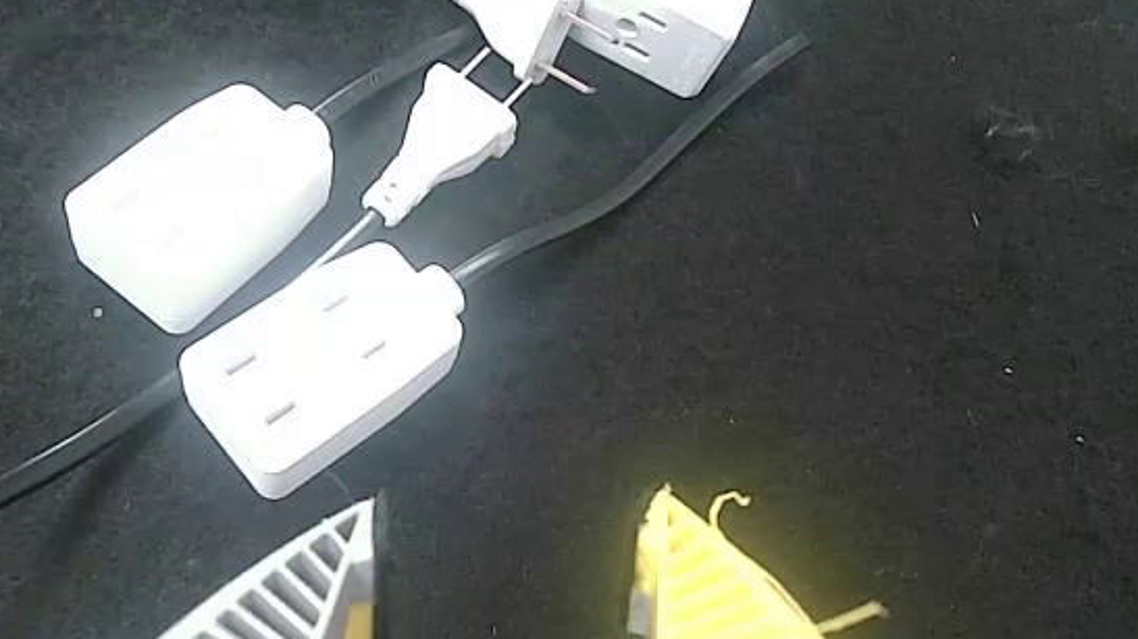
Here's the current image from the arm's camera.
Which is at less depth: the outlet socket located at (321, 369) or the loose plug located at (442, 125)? outlet socket
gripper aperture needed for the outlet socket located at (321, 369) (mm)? 32
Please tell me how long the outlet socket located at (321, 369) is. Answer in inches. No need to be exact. 2
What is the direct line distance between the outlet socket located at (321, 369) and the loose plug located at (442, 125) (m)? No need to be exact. 0.07
